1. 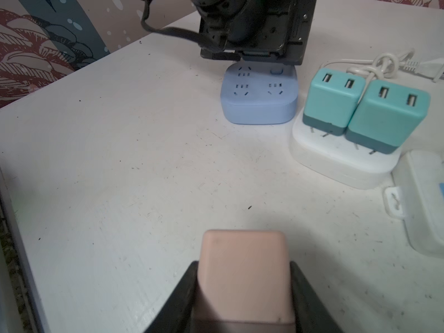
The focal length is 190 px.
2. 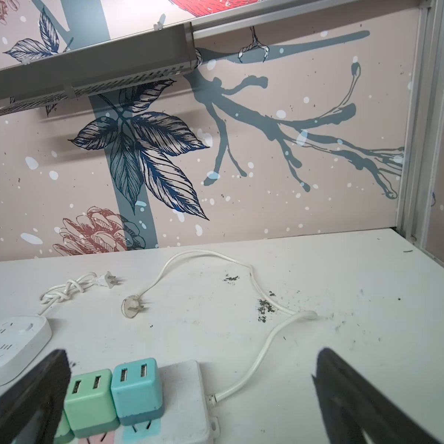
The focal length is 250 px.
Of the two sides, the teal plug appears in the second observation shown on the left.
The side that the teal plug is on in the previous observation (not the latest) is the right.
